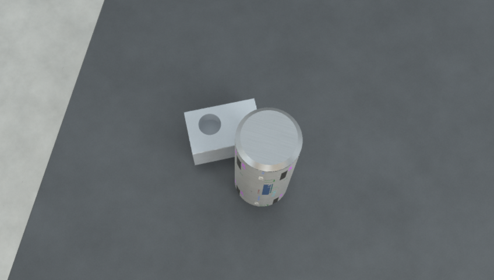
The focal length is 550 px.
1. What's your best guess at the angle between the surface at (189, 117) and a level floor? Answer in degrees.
0 deg.
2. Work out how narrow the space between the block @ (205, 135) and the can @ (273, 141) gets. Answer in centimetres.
0.4 centimeters.
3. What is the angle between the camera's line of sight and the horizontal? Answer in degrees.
71 deg.
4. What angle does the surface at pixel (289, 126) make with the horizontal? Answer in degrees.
0 deg.
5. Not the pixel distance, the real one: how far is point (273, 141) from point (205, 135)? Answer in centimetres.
12.0 centimeters.
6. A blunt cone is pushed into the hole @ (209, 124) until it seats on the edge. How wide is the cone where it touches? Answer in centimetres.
2.2 centimeters.
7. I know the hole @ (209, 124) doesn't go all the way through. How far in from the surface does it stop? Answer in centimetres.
1.6 centimeters.
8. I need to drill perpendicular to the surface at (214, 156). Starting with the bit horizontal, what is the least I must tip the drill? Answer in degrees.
0 deg.
